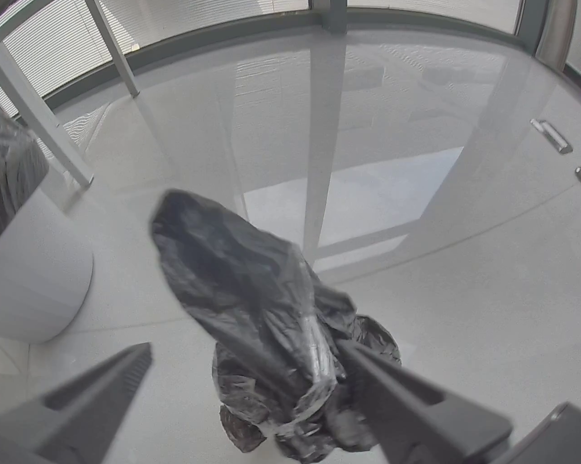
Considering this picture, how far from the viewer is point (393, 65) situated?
0.53 metres

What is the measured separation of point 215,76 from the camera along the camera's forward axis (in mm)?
516

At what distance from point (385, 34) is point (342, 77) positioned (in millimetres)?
519

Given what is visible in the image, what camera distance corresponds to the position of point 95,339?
0.623 ft

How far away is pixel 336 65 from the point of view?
1.710ft

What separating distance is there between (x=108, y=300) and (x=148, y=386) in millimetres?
114

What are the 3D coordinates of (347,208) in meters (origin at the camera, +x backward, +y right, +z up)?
(-0.281, 0.069, 0.028)

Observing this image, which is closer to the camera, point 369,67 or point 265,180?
point 265,180

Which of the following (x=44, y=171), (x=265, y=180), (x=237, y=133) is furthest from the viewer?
(x=237, y=133)

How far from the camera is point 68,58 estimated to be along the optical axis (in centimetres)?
49.0

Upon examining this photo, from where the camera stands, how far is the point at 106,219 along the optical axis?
0.914 feet

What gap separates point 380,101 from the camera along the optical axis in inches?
16.43

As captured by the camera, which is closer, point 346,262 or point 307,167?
point 346,262

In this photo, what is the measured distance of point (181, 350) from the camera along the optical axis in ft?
0.64

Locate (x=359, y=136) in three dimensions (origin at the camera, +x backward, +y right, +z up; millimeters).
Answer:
(-356, 112, 149)

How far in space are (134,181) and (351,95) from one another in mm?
435

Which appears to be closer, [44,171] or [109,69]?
[44,171]

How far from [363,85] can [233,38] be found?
543mm

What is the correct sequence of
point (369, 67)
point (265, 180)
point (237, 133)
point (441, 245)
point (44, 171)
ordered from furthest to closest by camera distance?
point (369, 67) → point (237, 133) → point (265, 180) → point (441, 245) → point (44, 171)

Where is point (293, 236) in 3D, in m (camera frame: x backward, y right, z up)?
(-0.266, 0.003, -0.005)

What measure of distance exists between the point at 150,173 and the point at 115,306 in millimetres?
219

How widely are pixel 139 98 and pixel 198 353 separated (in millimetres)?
649

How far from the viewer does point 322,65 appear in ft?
1.71
